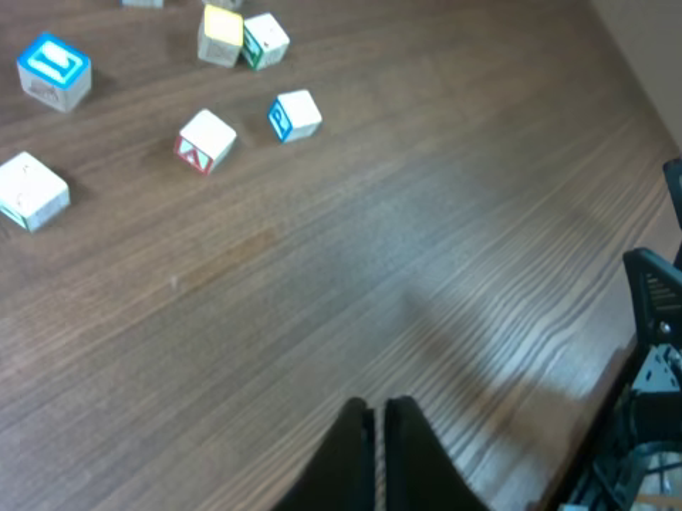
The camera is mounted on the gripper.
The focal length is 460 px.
Should the operator aim the camera further left or right to frame the cream oval-marked cube seen at (24, 189) in the middle?
left
To close the horizontal gap between the small wooden cube seen at (53, 66) and the gripper by moving only the gripper, should it be shifted left or right?
left
